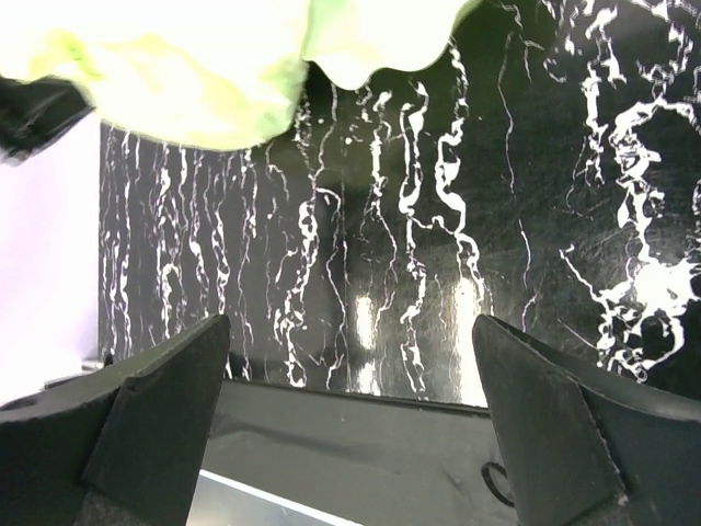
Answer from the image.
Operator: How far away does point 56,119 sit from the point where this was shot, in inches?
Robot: 14.8 in
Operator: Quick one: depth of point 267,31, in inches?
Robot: 14.4 in
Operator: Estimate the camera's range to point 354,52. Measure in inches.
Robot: 15.7 in
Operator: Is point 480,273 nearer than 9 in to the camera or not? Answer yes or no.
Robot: No
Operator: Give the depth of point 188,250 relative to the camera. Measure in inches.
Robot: 24.2 in
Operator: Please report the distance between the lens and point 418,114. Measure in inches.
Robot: 15.6 in
